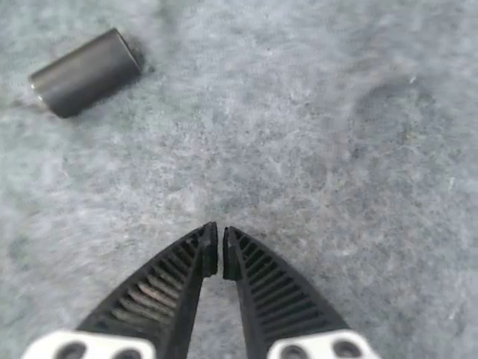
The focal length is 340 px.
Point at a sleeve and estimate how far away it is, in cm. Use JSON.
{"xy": [87, 73], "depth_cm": 11.8}
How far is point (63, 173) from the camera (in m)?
0.126
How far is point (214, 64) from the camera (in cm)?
13.0
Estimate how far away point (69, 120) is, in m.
0.127
